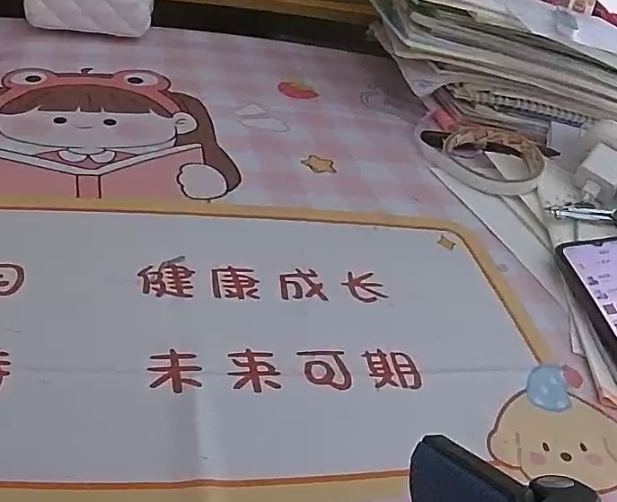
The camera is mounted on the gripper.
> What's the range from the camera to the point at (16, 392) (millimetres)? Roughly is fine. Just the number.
261
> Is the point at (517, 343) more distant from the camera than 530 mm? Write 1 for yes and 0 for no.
0
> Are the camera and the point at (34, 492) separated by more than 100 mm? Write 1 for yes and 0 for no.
1
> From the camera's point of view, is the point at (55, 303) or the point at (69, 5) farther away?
point at (69, 5)
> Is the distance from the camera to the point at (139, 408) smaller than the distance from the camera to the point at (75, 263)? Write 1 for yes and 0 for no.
1
